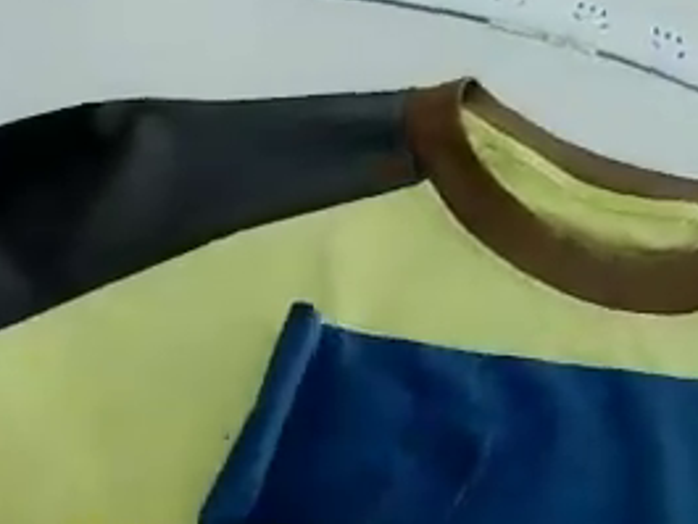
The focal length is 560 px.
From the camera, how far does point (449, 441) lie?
12.9cm

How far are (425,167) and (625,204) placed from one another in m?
0.07

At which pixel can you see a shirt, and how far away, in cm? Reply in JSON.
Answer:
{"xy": [56, 388], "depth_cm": 14.2}

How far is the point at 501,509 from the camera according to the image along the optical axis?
4.61 inches

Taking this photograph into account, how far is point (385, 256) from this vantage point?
16.4 centimetres

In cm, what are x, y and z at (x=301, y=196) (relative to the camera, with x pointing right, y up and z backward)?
(-1.5, 2.1, -18.0)

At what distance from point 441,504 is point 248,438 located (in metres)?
0.05

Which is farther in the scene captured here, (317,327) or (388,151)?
(388,151)

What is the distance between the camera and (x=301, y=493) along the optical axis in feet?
0.40

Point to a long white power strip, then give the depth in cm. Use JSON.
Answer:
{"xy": [530, 19], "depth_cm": 24.1}

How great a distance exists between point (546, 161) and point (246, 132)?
0.11 meters

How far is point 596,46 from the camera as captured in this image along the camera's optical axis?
22.8 cm

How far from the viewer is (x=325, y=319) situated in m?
0.15

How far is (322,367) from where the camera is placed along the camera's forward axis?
0.14 m

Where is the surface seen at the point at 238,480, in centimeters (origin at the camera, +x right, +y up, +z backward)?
(-2.5, -5.2, -12.3)

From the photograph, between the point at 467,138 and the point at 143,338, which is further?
the point at 467,138

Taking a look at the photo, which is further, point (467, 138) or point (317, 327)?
point (467, 138)

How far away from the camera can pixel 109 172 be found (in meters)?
0.19

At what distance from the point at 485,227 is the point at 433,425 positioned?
63 millimetres
